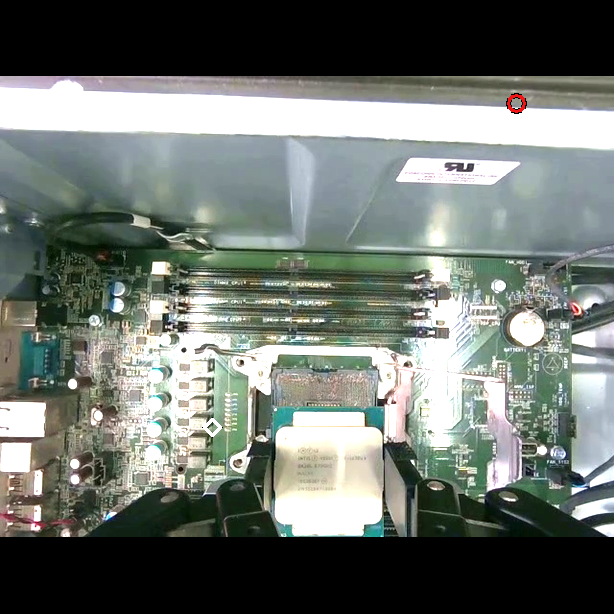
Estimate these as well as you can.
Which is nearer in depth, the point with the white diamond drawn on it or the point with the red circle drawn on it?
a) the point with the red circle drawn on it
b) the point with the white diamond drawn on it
a)
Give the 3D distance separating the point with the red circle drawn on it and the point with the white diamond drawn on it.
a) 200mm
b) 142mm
a)
